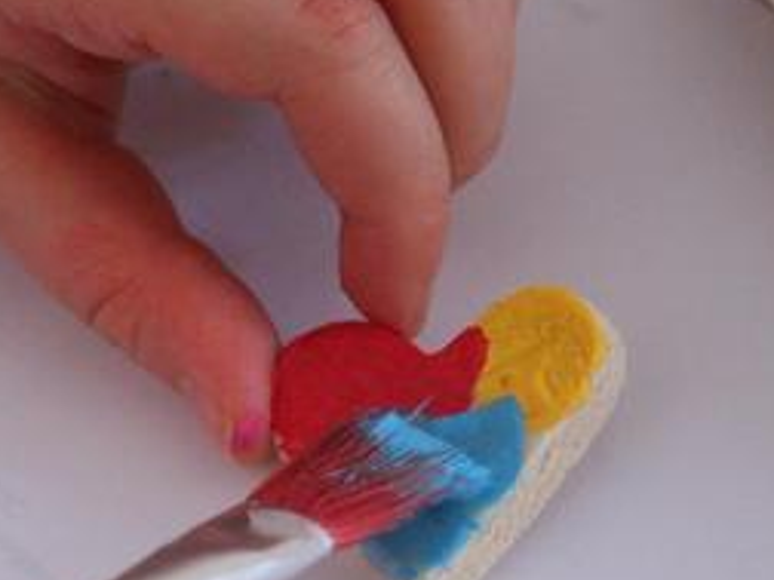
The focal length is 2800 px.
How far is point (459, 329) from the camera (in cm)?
34.1
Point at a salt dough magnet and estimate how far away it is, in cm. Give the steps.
Pixel: (468, 406)
Opposite edges: (284, 455), (621, 372)
Size in pixels = √((621 − 284)² + (455 − 372)²) = 347 px
Physical size ≈ 4.1 cm
Depth = focal length × physical size ÷ size in pixels = 2800 × 4.1 ÷ 347 = 33.1 cm
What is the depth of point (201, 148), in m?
0.364
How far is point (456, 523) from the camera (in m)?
0.317
